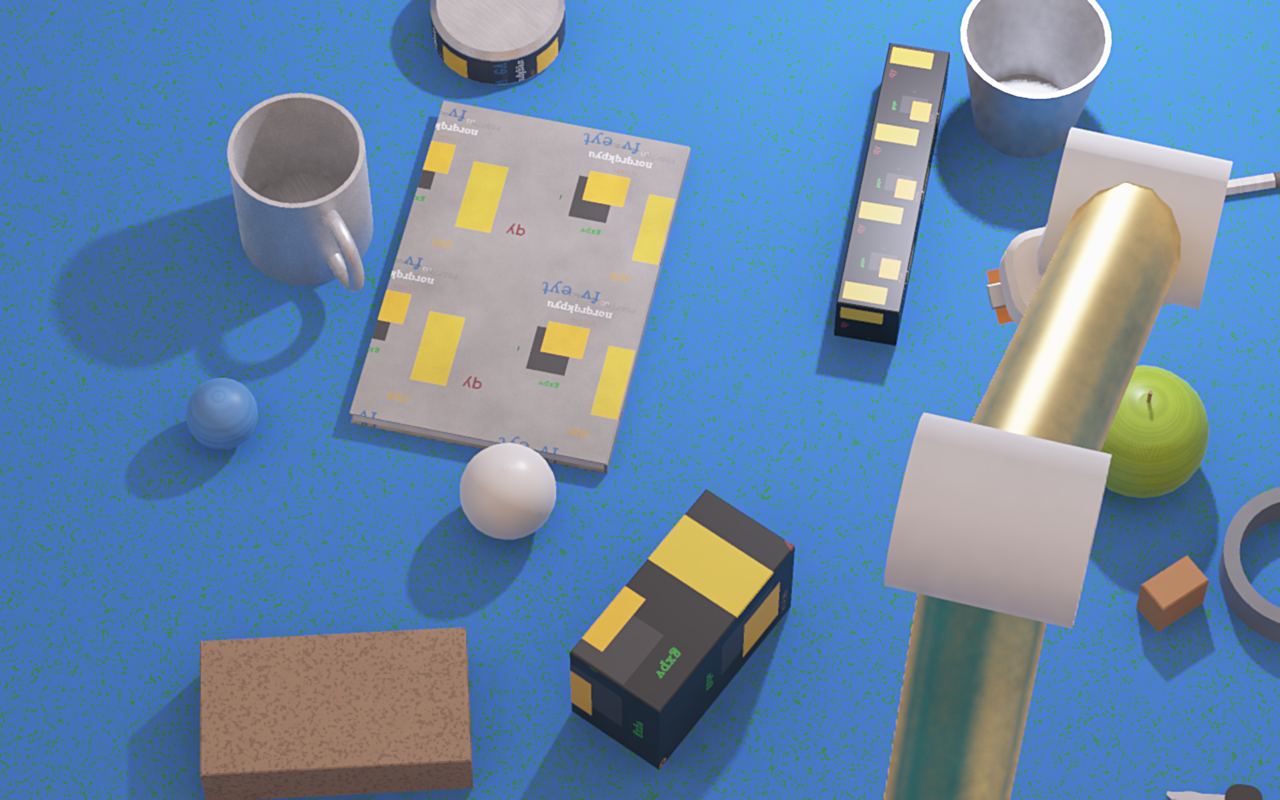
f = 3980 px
1. i wonder if the ball near (221, 413) is wider than 6 centimetres
Return a boolean.
false
2. how wide the mug near (302, 190) is? Roughly is fine.
I'd estimate 8 centimetres.
3. Along its longest axis, how long is the box near (681, 628)? Roughly is fine.
around 15 centimetres
